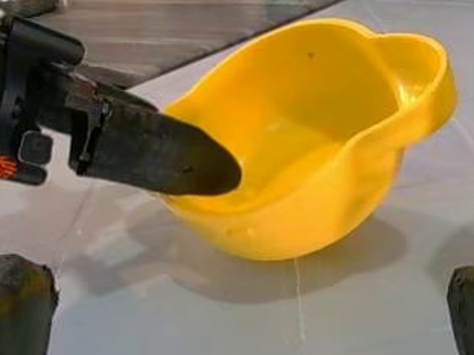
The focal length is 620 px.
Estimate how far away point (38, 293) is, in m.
0.092
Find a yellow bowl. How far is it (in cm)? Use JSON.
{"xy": [320, 102], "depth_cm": 28.8}
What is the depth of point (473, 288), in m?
0.087
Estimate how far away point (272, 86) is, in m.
0.294
